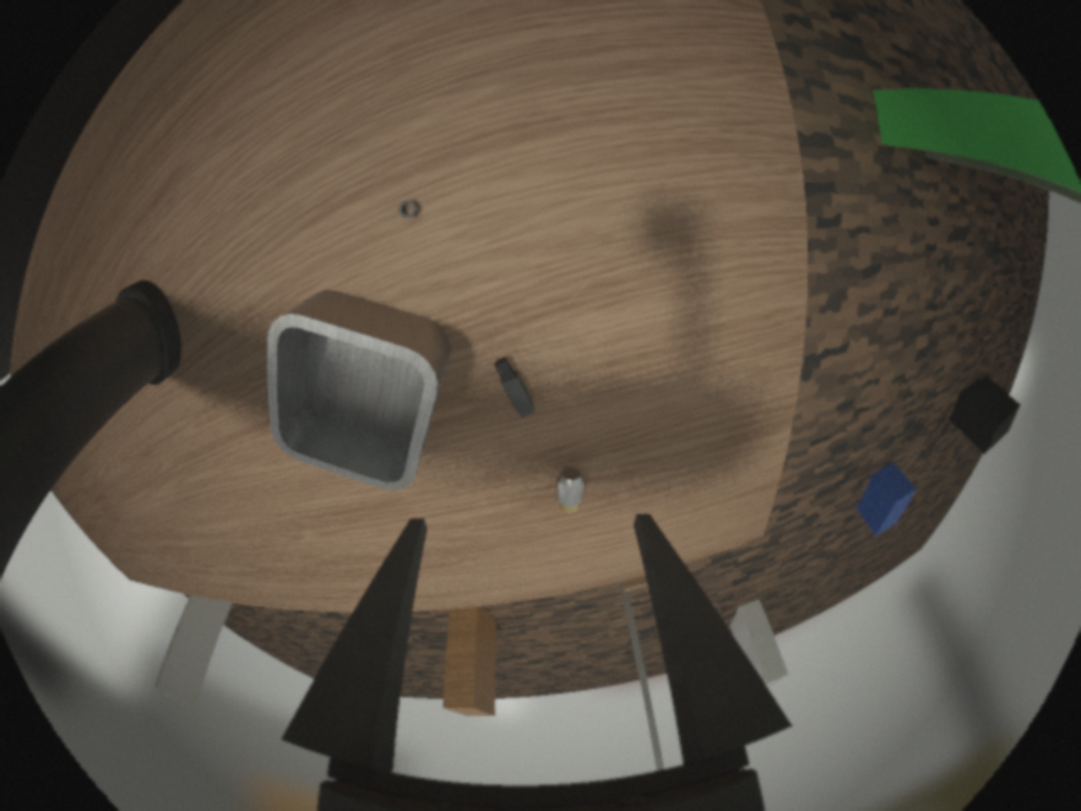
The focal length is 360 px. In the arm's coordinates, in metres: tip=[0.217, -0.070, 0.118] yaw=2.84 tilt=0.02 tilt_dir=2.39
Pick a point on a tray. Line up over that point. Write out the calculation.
Tray: at (353, 386)
Where the gripper would land: (523, 366)
Gap right in the image ≈ -0.114 m
Gap up in the image ≈ -0.007 m
Image right, in the arm's axes = (cos(yaw), sin(yaw)) = (cos(2.84), sin(2.84)) = (-0.955, 0.297)
Image up, in the arm's axes = (-sin(yaw), cos(yaw)) = (-0.297, -0.955)
Move = gap right * image right + gap up * image up = -0.114 * (-0.955, 0.297) + (-0.007) * (-0.297, -0.955) = (0.111, -0.027) m
Goal = tip + move = (0.217, -0.070) + (0.111, -0.027) = (0.328, -0.097) m
Length of the move = sqrt(0.111^2 + (-0.027)^2) = 0.114 m
Lined up before moving (within 0.02 m)? 0.114 >= 0.02, so no
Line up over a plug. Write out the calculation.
Plug: at (514, 387)
Where the gripper would land: (523, 366)
Gap right in the image ≈ -0.006 m
Gap up in the image ≈ -0.008 m
Image right, in the arm's axes = (cos(yaw), sin(yaw)) = (cos(2.84), sin(2.84)) = (-0.955, 0.297)
Image up, in the arm's axes = (-sin(yaw), cos(yaw)) = (-0.297, -0.955)
Move = gap right * image right + gap up * image up = -0.006 * (-0.955, 0.297) + (-0.008) * (-0.297, -0.955) = (0.008, 0.006) m
Goal = tip + move = (0.217, -0.070) + (0.008, 0.006) = (0.225, -0.064) m
Length of the move = sqrt(0.008^2 + 0.006^2) = 0.010 m
Lined up before moving (within 0.02 m)? 0.010 < 0.02, so yes
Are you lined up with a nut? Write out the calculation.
Nut: at (414, 208)
Where the gripper would land: (523, 366)
Gap right in the image ≈ -0.056 m
Gap up in the image ≈ 0.099 m
Image right, in the arm's axes = (cos(yaw), sin(yaw)) = (cos(2.84), sin(2.84)) = (-0.955, 0.297)
Image up, in the arm's axes = (-sin(yaw), cos(yaw)) = (-0.297, -0.955)
Move = gap right * image right + gap up * image up = -0.056 * (-0.955, 0.297) + 0.099 * (-0.297, -0.955) = (0.024, -0.111) m
Goal = tip + move = (0.217, -0.070) + (0.024, -0.111) = (0.241, -0.181) m
Length of the move = sqrt(0.024^2 + (-0.111)^2) = 0.114 m
Lined up (within 0.02 m)? 0.114 >= 0.02, so no
